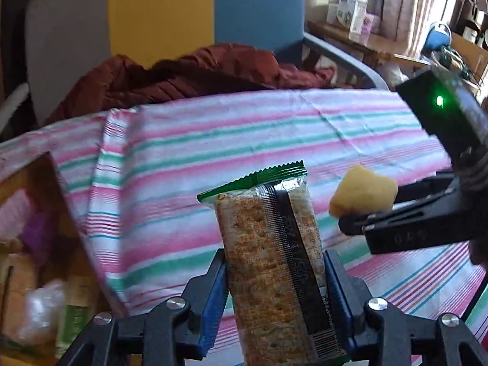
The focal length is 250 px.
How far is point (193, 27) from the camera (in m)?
0.727
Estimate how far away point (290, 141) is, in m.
0.355
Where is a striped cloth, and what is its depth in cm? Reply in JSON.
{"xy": [208, 147], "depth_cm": 32.0}
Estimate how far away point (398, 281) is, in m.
0.217
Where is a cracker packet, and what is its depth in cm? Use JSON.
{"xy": [276, 266], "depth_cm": 10.3}
